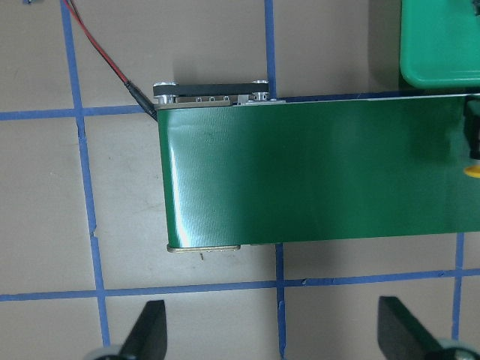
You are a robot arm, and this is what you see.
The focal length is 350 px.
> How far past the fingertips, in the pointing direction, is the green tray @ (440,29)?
About 277 millimetres.
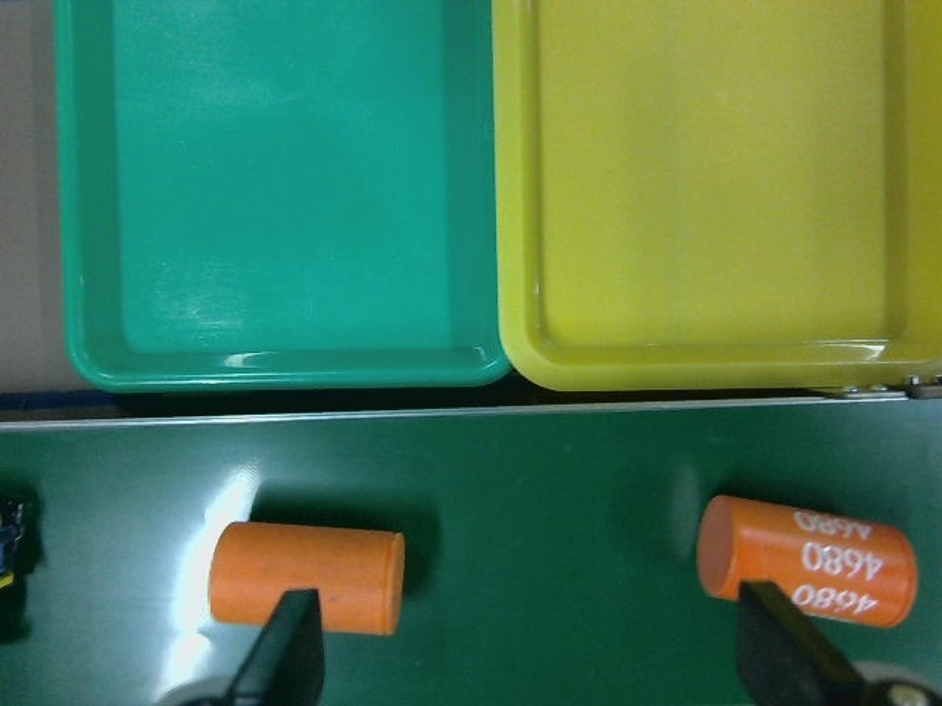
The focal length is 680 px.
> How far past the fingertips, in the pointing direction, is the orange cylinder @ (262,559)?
About 140 millimetres.
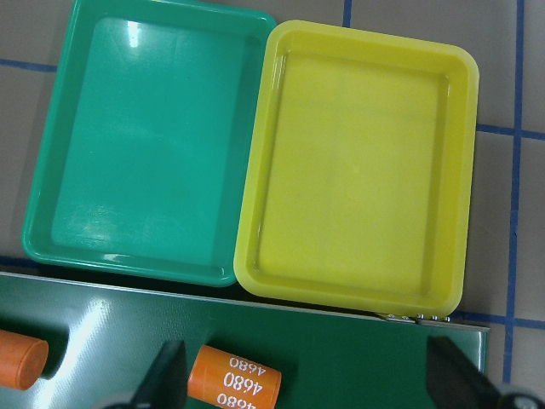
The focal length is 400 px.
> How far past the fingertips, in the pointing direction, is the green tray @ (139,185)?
About 319 millimetres.
